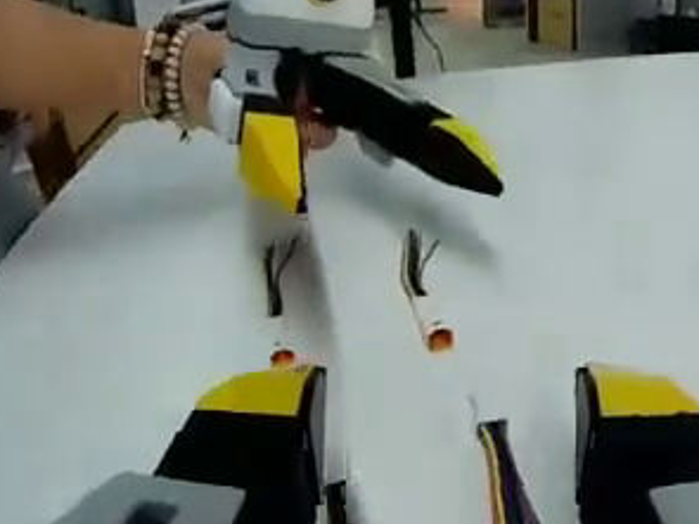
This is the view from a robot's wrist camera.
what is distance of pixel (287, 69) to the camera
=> 24.9 centimeters
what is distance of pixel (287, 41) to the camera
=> 25.0 centimeters
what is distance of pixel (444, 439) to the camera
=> 15.8 centimeters
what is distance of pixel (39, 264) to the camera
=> 29.3 centimeters
